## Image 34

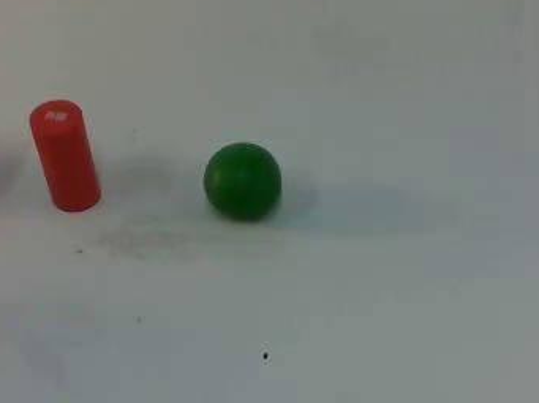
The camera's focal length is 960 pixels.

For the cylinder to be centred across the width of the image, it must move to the right.
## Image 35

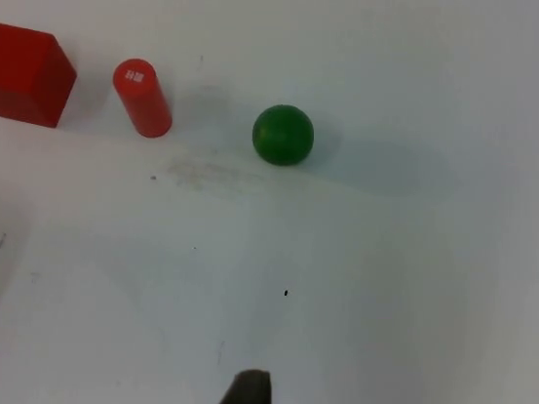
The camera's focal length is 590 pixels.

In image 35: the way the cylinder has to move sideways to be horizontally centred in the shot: right.
